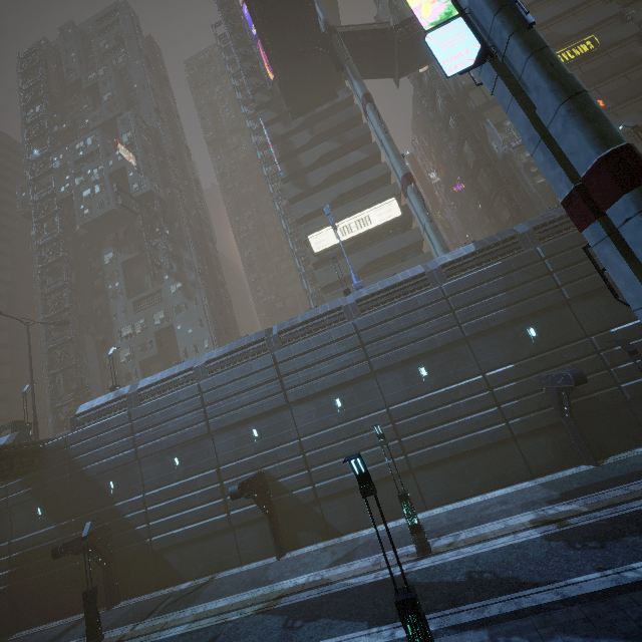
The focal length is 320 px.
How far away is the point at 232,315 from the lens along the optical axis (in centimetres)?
4891

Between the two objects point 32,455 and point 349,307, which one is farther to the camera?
point 32,455

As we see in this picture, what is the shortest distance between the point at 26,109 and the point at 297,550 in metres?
77.9

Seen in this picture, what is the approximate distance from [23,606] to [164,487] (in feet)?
44.6

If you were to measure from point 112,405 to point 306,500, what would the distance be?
1691 cm

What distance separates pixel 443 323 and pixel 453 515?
10.5 meters

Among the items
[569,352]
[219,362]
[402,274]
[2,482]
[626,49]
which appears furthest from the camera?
[626,49]

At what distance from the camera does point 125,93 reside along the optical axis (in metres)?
52.9

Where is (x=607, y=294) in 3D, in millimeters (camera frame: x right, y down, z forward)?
(16422, -1524, 18406)

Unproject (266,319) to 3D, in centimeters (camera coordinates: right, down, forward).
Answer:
(-1122, -31, 6588)

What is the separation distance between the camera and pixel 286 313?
6469 cm

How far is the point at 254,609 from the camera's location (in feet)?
46.7

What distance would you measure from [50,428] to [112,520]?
2930cm

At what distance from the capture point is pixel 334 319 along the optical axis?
22.2 meters

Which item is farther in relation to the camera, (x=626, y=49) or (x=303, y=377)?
(x=626, y=49)

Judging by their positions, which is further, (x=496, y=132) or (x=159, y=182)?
(x=159, y=182)

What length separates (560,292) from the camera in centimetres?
1881

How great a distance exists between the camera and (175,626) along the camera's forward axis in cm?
1534

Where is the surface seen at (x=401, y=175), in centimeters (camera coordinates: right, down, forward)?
(650, -1174, 2583)

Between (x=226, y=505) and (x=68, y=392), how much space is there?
31.9 m

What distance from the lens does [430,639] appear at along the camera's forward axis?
22.8 ft

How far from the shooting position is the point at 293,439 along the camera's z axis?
69.3ft

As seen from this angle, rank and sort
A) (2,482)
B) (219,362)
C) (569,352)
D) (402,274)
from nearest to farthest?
(569,352), (402,274), (219,362), (2,482)
